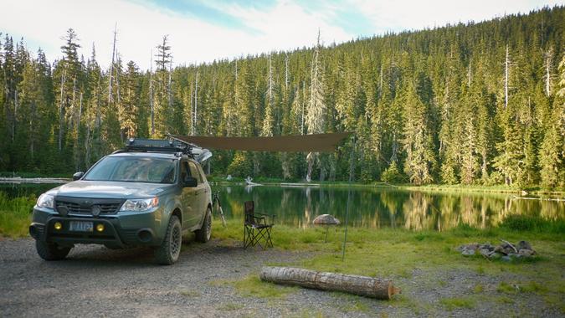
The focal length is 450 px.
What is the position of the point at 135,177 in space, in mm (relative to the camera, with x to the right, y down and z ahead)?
(-2568, 328, 7801)

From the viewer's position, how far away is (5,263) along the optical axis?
23.0ft

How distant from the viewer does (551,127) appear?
50.2 m

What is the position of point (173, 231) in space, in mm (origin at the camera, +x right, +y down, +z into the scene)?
(-1832, 1219, 7531)

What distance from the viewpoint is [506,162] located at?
50.8 metres

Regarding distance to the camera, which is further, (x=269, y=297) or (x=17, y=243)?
(x=17, y=243)

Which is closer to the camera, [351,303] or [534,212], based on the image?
[351,303]

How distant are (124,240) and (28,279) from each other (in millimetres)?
1290

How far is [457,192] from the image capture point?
47656 mm

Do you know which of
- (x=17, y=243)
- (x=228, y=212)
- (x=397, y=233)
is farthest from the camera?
(x=228, y=212)

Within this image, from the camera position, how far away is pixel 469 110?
59.5 meters

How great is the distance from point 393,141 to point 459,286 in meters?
60.4

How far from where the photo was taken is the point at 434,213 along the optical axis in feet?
76.9

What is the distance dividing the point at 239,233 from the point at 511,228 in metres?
8.71

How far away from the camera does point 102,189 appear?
6812mm

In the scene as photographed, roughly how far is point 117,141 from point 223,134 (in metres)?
25.6

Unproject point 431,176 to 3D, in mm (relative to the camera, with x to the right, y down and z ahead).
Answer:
(20000, 2303, 60062)

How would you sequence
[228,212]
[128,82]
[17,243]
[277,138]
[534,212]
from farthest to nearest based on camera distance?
[128,82]
[534,212]
[228,212]
[277,138]
[17,243]

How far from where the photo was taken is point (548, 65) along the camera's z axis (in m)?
70.8

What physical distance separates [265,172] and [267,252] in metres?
53.5

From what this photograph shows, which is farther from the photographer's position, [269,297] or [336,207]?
[336,207]

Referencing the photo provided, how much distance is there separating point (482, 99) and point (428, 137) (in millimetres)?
10839

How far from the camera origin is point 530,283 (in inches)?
257
